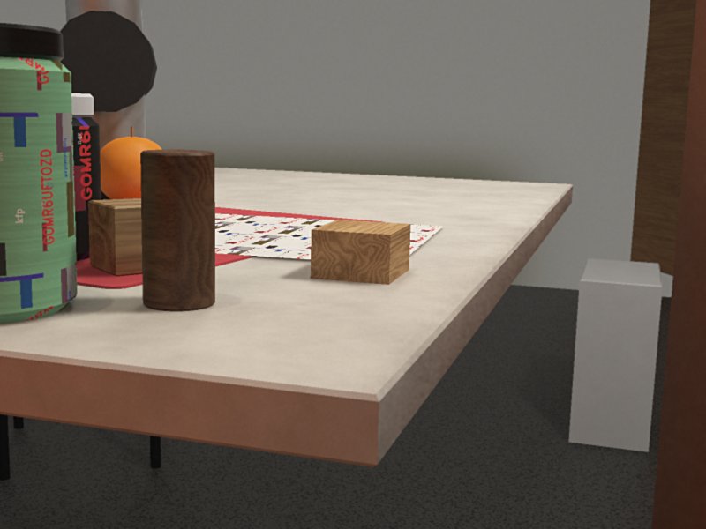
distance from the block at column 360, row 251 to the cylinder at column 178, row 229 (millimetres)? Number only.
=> 129
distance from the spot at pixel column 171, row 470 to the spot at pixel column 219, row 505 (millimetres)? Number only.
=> 260
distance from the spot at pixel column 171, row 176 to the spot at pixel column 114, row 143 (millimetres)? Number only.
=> 465
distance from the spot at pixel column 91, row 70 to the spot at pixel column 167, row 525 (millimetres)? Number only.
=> 1437
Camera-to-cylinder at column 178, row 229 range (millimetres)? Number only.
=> 452
